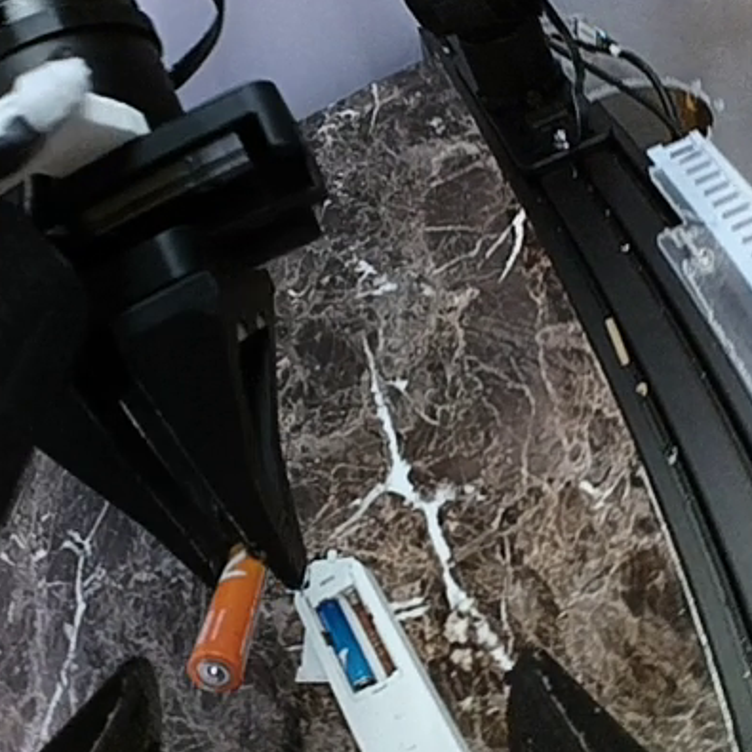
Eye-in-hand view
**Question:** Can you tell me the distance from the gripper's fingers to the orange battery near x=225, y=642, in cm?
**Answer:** About 3 centimetres.

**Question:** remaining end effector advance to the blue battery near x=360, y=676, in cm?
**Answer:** About 10 centimetres, forward only.

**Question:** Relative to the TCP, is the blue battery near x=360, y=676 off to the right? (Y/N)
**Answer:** Y

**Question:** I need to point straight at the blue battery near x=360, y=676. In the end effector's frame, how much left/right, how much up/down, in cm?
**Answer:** Shift 1 centimetre to the right and 14 centimetres down.

